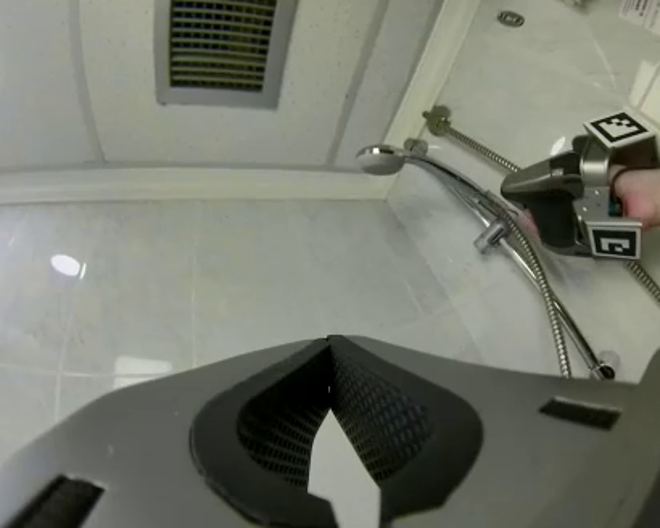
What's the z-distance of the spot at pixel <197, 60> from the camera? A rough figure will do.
roughly 326 millimetres
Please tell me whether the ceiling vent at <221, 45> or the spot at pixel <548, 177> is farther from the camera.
the ceiling vent at <221, 45>
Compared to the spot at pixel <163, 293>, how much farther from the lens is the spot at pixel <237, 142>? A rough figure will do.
roughly 108 millimetres
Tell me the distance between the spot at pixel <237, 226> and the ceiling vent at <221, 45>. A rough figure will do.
roughly 388 millimetres
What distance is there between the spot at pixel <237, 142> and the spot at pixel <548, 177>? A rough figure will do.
roughly 596 millimetres
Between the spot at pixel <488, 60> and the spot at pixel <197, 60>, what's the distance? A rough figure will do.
roughly 609 millimetres
